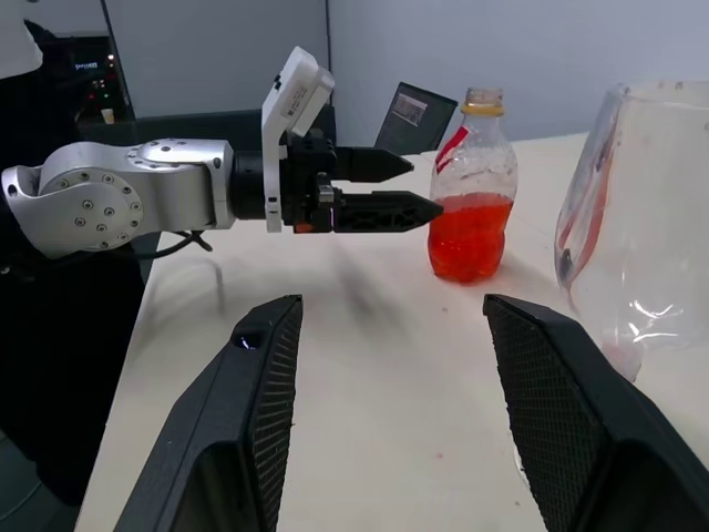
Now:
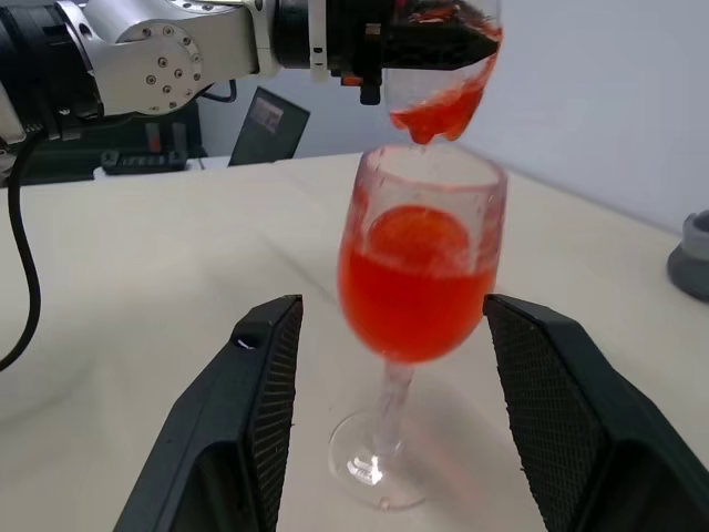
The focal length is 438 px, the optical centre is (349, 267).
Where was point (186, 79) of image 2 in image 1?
moved
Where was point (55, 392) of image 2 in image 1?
hidden
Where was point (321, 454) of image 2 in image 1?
[504, 442]
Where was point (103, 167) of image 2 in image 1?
hidden
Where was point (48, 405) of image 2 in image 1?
hidden
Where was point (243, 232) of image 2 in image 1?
hidden
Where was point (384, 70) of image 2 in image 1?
moved
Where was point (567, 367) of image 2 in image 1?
on the gripper
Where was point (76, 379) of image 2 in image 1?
hidden
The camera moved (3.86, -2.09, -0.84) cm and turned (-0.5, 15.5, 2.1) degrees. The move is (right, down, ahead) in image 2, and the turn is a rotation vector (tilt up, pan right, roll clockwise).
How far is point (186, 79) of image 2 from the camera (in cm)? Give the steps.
Match in image 1: it moved, so can't triangulate
Depth ≈ 25.8 cm
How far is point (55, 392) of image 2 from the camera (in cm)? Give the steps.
Match in image 1: hidden, so can't triangulate
Depth ≈ 28.7 cm
